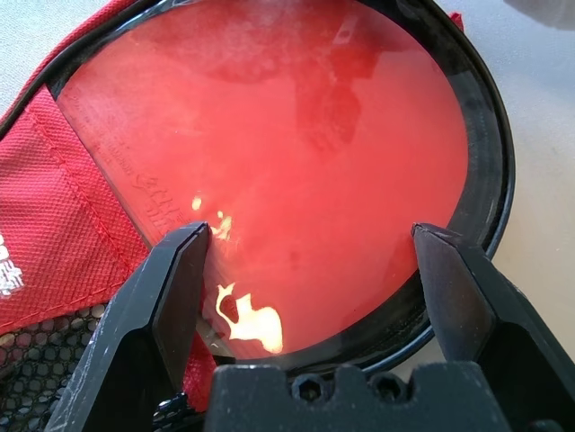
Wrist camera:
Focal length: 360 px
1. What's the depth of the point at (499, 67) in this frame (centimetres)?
16.2 centimetres
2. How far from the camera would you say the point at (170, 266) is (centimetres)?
8.8 centimetres
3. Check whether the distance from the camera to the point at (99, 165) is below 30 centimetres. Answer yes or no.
yes
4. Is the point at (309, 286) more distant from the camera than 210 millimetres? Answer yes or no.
no
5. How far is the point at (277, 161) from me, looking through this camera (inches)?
5.3 inches
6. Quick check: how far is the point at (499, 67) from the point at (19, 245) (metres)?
0.204 metres
